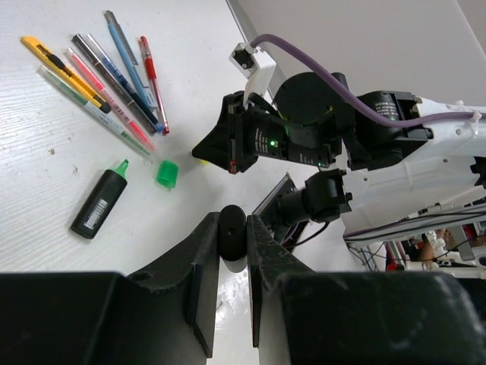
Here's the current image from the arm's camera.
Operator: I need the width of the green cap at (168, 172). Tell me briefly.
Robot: That'd be about 0.025 metres.
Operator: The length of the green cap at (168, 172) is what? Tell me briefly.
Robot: It measures roughly 0.035 metres.
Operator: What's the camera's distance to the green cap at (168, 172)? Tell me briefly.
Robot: 0.391 metres from the camera.
